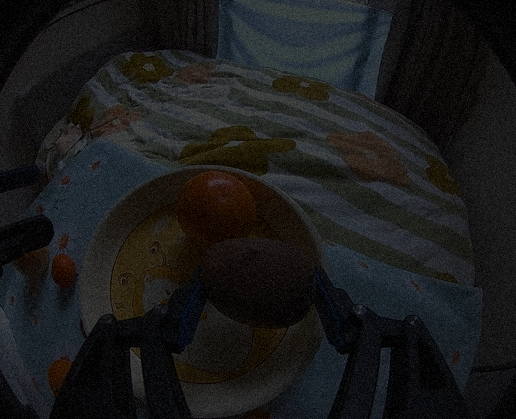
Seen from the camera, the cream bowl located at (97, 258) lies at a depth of 13.0 centimeters.
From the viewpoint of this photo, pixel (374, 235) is 39.0 centimeters away.
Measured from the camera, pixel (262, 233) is 17.0 centimeters away.
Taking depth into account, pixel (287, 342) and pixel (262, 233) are 9.2 centimeters apart.
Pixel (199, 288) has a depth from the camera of 9.6 centimeters.
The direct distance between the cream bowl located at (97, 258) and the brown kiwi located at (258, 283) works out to 14.9 centimeters.
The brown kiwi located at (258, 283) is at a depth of 8.8 centimeters.
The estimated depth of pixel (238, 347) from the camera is 12.3 centimeters.
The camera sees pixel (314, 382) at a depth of 11.3 centimeters.
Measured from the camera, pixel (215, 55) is 105.3 centimeters away.
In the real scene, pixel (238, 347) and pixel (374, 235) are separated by 38.8 centimeters, point to point.
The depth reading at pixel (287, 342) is 11.9 centimeters.
